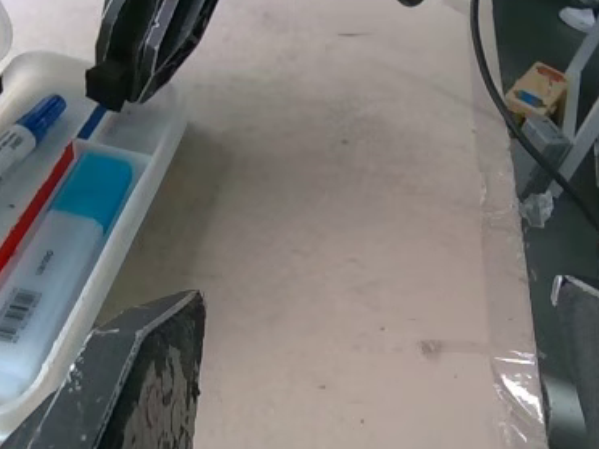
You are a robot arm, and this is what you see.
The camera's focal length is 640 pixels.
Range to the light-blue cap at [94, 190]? Looks like 26.4 cm.
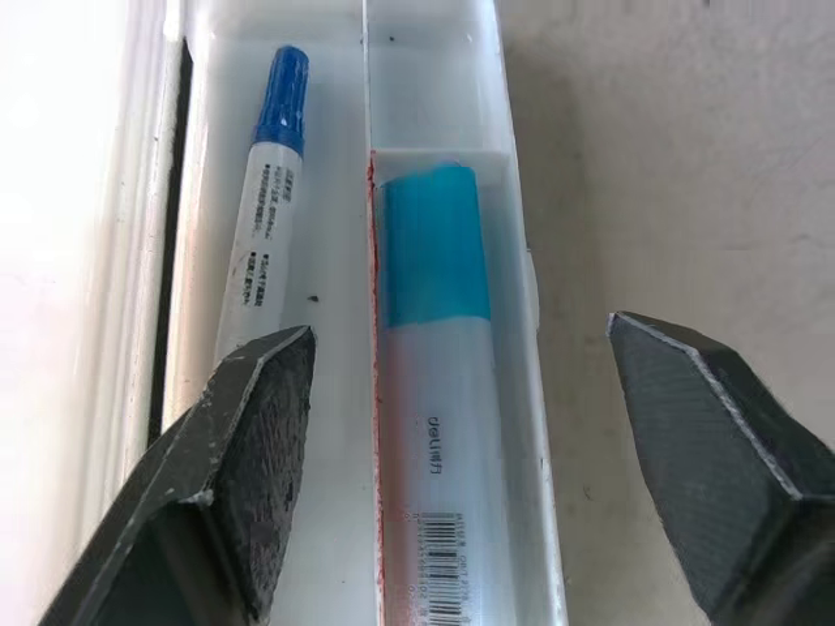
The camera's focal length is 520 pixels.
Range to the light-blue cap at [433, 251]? Looks like 11.6 cm.
